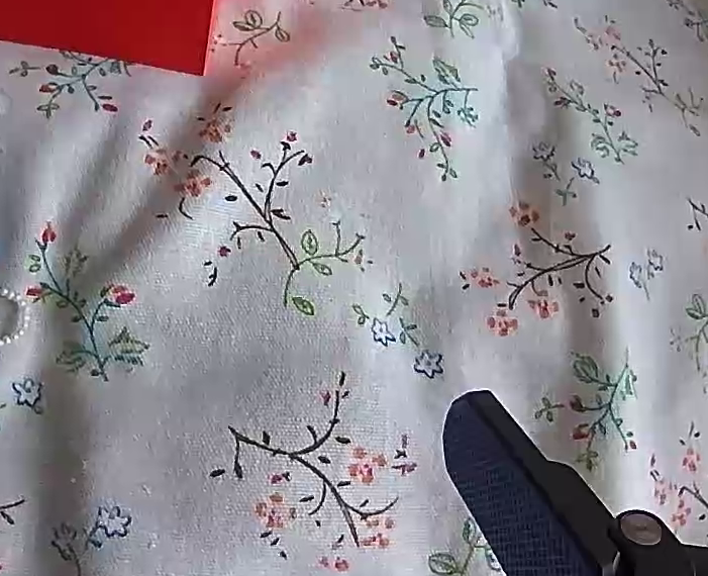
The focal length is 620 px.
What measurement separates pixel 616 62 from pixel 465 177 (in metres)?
0.12

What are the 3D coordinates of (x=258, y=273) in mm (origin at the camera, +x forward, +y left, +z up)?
(185, 29, 4)

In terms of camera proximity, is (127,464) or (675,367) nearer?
(127,464)

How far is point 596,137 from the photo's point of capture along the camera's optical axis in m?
0.24

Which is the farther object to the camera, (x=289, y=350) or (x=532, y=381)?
(x=532, y=381)

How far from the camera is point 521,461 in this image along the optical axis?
9.2 centimetres

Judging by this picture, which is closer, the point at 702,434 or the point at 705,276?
the point at 702,434

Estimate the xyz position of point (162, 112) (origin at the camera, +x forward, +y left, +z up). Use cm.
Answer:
(19.2, 6.2, 5.8)

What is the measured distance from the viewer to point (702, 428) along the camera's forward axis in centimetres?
21.3

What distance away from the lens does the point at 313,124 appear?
204mm

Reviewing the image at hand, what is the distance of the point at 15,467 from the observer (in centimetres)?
14.9

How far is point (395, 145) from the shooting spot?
0.700 ft

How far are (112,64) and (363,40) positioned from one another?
0.09 m

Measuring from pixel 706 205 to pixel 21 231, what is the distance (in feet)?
0.90

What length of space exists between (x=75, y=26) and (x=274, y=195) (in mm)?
89

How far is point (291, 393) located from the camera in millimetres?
174

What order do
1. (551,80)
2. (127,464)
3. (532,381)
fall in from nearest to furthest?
(127,464) → (532,381) → (551,80)

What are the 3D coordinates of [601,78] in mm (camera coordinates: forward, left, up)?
(260, -118, 90)

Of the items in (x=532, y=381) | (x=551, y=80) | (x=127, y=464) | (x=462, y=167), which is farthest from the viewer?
(x=551, y=80)

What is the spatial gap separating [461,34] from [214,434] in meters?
0.18

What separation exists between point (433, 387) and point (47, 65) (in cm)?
16.8

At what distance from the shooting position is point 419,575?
170 mm

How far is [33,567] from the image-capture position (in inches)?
5.46
